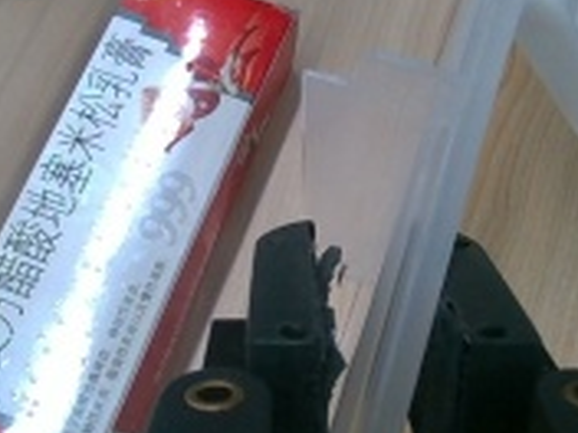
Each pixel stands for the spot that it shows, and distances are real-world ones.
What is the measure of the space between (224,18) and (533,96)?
87mm

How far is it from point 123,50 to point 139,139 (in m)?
0.02

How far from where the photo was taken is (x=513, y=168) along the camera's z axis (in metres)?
0.19

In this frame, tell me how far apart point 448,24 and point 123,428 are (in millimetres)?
140

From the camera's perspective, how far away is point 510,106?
0.648 ft

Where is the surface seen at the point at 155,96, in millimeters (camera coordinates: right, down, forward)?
(-32, -29, 172)

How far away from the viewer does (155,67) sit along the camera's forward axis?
174 millimetres

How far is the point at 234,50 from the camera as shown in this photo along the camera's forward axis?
0.18 metres

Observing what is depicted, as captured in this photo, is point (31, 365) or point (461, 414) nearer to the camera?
point (461, 414)

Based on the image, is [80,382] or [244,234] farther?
[244,234]

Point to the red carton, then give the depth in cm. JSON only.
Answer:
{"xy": [87, 277], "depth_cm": 15.9}

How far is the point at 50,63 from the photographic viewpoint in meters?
0.20

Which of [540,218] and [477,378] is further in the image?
[540,218]

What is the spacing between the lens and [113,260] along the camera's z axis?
0.16m

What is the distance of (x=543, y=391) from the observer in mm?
71

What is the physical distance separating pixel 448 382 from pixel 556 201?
124 mm

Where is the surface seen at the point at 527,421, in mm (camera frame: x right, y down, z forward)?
(25, 22, 74)

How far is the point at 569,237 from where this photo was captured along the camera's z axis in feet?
0.61
